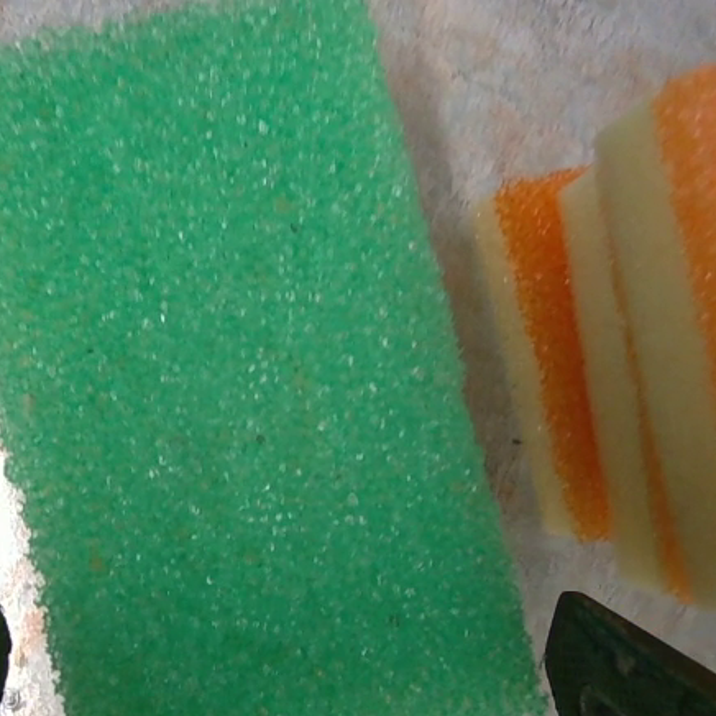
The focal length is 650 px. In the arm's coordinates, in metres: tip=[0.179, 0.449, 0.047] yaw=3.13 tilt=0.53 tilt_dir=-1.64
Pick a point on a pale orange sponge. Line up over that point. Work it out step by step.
Pale orange sponge: pixel (519, 222)
Spot straight below the gripper: (279, 629)
Offset right in the image ≈ 0.045 m
Offset up in the image ≈ 0.068 m
Image right, in the arm's axes = (cos(yaw), sin(yaw)) = (cos(3.13), sin(3.13)) = (-1.000, 0.012)
Image up, in the arm's axes = (-sin(yaw), cos(yaw)) = (-0.012, -1.000)
Move = offset right × image right + offset up × image up = 0.045 × (-1.000, 0.012) + 0.068 × (-0.012, -1.000) = (-0.046, -0.067) m
New position = tip + move = (0.179, 0.449) + (-0.046, -0.067) = (0.133, 0.382) m
Length of the move = √((-0.046)² + (-0.067)²) = 0.081 m
Lined up to begin with (within 0.02 m)? 0.081 ≥ 0.02, so no
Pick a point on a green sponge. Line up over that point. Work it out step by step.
Green sponge: pixel (217, 344)
Spot straight below the gripper: (279, 629)
Offset right in the image ≈ -0.008 m
Offset up in the image ≈ 0.042 m
Image right, in the arm's axes = (cos(yaw), sin(yaw)) = (cos(3.13), sin(3.13)) = (-1.000, 0.012)
Image up, in the arm's axes = (-sin(yaw), cos(yaw)) = (-0.012, -1.000)
Move = offset right × image right + offset up × image up = -0.008 × (-1.000, 0.012) + 0.042 × (-0.012, -1.000) = (0.007, -0.042) m
New position = tip + move = (0.179, 0.449) + (0.007, -0.042) = (0.186, 0.407) m
Length of the move = √(0.007² + (-0.042)²) = 0.043 m
Lined up to begin with (within 0.02 m)? 0.043 ≥ 0.02, so no
